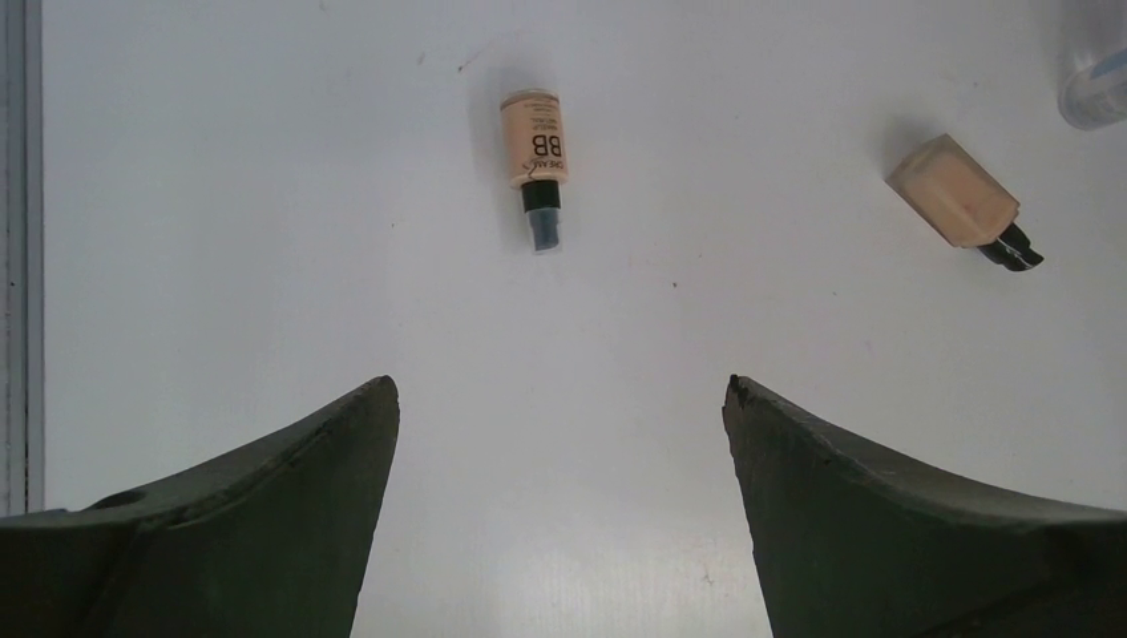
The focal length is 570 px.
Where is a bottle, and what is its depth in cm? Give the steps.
Pixel: (960, 200)
Endpoints: (911, 153), (1032, 268)
Apparent size = √((1032 - 911)² + (268 - 153)²) = 167 px
Real size ≈ 10.4 cm
Distance = focal length × real size / apparent size = 570 × 10.4 / 167 = 35.5 cm
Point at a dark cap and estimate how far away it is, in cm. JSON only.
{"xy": [1008, 251], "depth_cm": 35.5}
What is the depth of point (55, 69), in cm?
36.3
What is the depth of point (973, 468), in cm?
37.4
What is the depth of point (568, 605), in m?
0.366
